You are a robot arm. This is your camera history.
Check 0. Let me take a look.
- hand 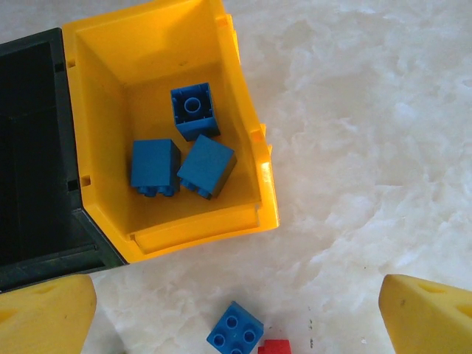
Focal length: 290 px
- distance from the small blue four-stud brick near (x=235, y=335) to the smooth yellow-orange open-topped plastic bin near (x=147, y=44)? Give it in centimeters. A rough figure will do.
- 24 cm.
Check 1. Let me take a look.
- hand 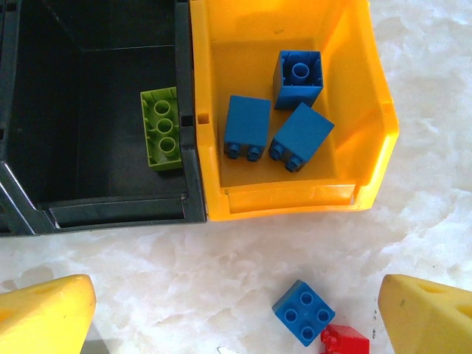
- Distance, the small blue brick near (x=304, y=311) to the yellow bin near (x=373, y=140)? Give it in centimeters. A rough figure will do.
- 13 cm.
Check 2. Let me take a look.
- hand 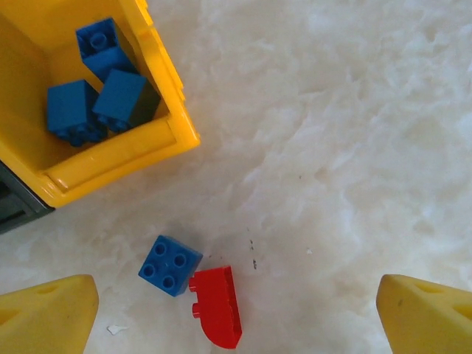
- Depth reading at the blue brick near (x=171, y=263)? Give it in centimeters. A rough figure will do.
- 20 cm.
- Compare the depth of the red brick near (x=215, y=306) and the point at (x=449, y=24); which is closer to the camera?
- The red brick near (x=215, y=306).
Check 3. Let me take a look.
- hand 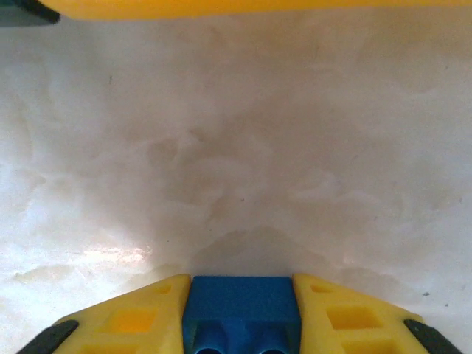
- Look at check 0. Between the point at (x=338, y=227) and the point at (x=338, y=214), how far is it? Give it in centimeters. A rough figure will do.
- 1 cm.
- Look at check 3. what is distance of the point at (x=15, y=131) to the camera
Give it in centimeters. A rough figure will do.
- 8 cm.
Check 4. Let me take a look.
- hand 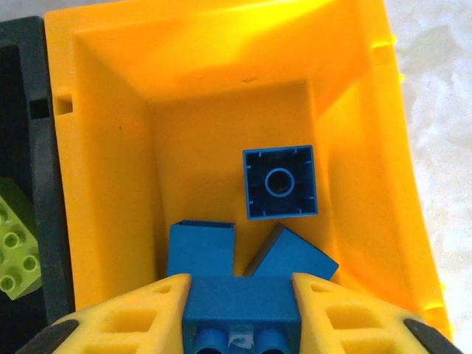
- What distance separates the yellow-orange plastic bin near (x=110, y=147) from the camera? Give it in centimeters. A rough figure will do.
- 12 cm.
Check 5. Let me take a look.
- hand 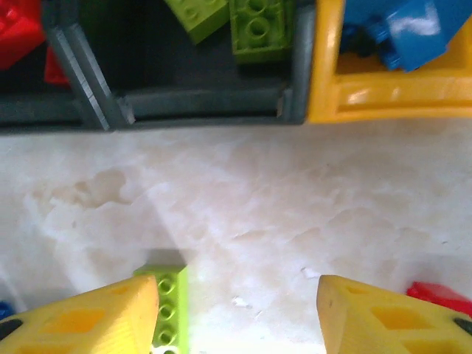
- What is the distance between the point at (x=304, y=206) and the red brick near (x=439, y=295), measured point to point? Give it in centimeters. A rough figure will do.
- 9 cm.
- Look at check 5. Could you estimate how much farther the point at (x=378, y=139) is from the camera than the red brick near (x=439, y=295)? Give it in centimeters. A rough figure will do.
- 3 cm.
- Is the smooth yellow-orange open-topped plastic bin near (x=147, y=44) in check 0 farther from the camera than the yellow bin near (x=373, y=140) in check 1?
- Yes.
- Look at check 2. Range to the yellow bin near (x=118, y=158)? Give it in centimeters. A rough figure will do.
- 20 cm.
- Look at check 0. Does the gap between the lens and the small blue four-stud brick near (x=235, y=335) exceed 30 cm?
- No.
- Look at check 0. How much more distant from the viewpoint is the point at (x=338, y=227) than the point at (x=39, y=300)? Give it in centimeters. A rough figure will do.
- 17 cm.
